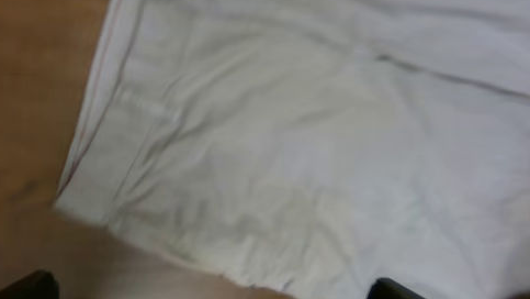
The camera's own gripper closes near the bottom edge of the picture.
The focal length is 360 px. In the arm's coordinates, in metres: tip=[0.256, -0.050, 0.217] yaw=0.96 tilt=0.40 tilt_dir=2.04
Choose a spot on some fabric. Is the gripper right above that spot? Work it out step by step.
Fabric: at (317, 151)
Where the gripper would land: (165, 178)
Offset right in the image: about 0.141 m
Offset up in the image: about 0.022 m
Image right, in the arm's axes = (cos(yaw), sin(yaw)) = (cos(0.96), sin(0.96)) = (0.574, 0.819)
Image up, in the arm's axes = (-sin(yaw), cos(yaw)) = (-0.819, 0.574)
Move = offset right * image right + offset up * image up = 0.141 * (0.574, 0.819) + 0.022 * (-0.819, 0.574) = (0.063, 0.128) m
Target = tip + move = (0.256, -0.050) + (0.063, 0.128) = (0.319, 0.078) m
Distance to move = sqrt(0.063^2 + 0.128^2) = 0.143 m
Lined up (within 0.02 m)? 0.143 >= 0.02, so no
